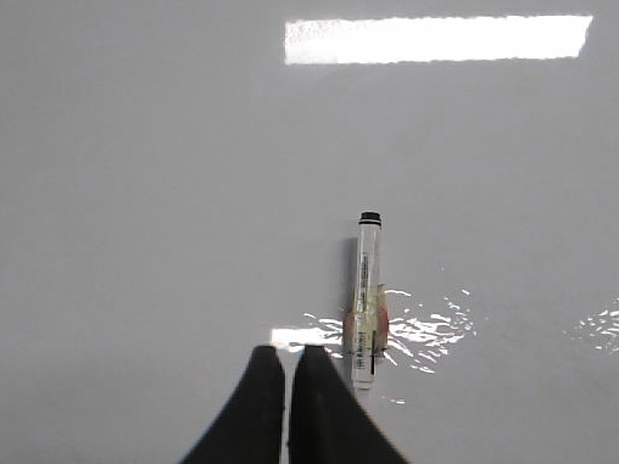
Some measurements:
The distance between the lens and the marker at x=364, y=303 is 15.7 inches.
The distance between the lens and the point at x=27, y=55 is 16.8 inches.
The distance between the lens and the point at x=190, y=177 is 16.8 inches.
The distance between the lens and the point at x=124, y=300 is 15.9 inches.
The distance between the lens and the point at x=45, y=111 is 16.6 inches.
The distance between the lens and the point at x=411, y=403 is 16.5 inches.
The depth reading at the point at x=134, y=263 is 16.1 inches.
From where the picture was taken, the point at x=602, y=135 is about 18.6 inches away.
